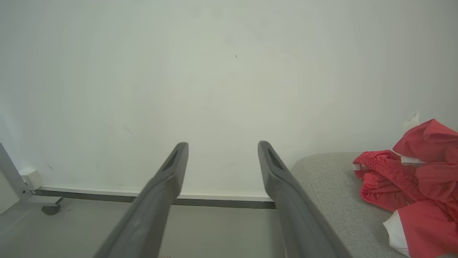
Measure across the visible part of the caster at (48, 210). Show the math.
Physical size: about 7.2 cm
Edges: (42, 211), (59, 209)
Size in the image = sqrt((59 - 42)^2 + (211 - 209)^2) = 17 px
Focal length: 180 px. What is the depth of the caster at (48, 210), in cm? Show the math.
Distance from the camera = focal length * physical size / size in the image = 180 * 7.2 / 17 = 76.2 cm
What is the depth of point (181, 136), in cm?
62.4
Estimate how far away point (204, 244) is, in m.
0.598
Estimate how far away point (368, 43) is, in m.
0.456
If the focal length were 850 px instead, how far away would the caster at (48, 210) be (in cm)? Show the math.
Distance from the camera = focal length * physical size / size in the image = 850 * 7.2 / 17 = 360.0 cm
